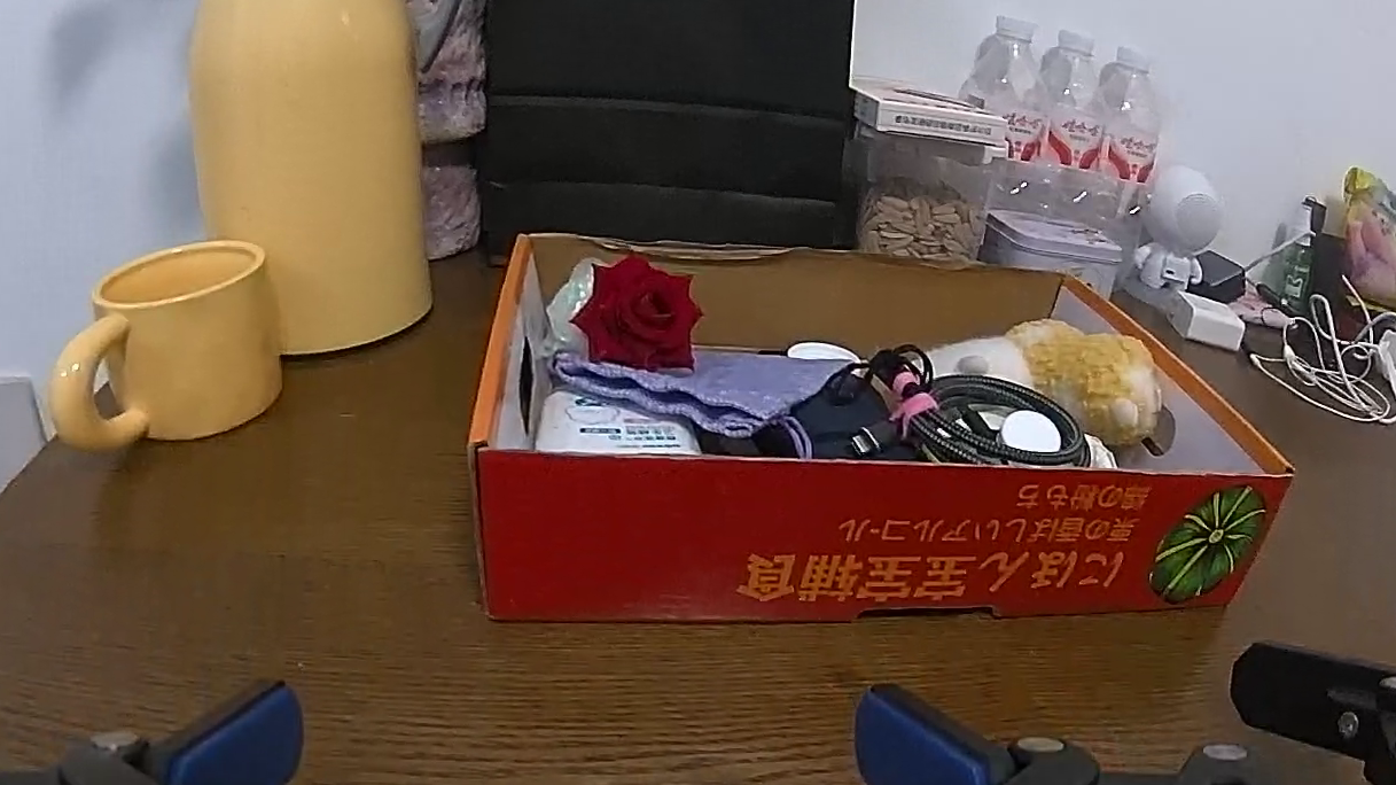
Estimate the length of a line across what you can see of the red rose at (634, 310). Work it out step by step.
Physical size ≈ 5.2 cm
Edge pixels: (587, 303), (697, 321)
Size in the image = √((697 - 587)² + (321 - 303)²) = 111 px
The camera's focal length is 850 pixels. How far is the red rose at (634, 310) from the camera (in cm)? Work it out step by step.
Depth = focal length · physical size / size in the image = 850 · 5.2 / 111 = 39.8 cm
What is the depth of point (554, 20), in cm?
52.6
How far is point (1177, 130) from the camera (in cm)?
60.7
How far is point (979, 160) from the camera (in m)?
0.53
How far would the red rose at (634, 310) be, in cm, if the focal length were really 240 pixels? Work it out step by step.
Depth = focal length · physical size / size in the image = 240 · 5.2 / 111 = 11.2 cm
